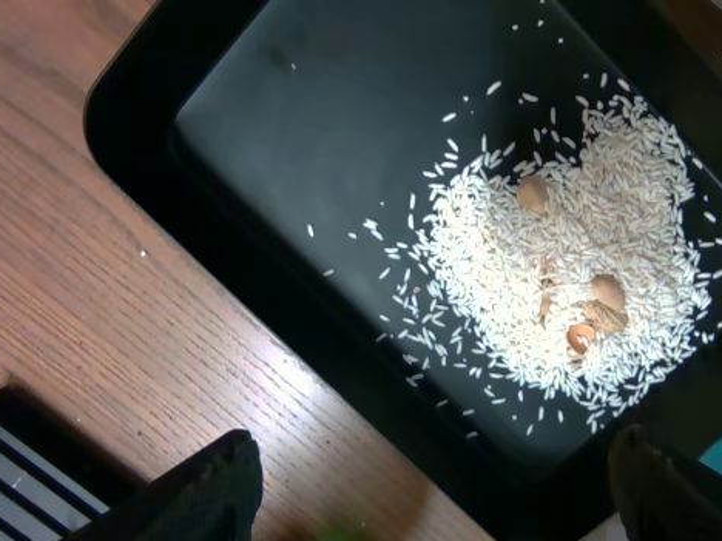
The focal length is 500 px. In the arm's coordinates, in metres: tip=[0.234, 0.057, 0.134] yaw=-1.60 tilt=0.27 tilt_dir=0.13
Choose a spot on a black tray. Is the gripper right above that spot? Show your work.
Black tray: pixel (289, 125)
Spot straight below the gripper: (443, 294)
Error right in the image ≈ -0.070 m
Error up in the image ≈ 0.077 m
Image right, in the arm's axes = (cos(yaw), sin(yaw)) = (cos(-1.60), sin(-1.60)) = (-0.029, -1.000)
Image up, in the arm's axes = (-sin(yaw), cos(yaw)) = (1.000, -0.029)
Move = error right * image right + error up * image up = -0.070 * (-0.029, -1.000) + 0.077 * (1.000, -0.029) = (0.079, 0.068) m
New position = tip + move = (0.234, 0.057) + (0.079, 0.068) = (0.313, 0.125) m
Length of the move = sqrt(0.079^2 + 0.068^2) = 0.104 m
Lined up (within 0.02 m)? 0.104 >= 0.02, so no
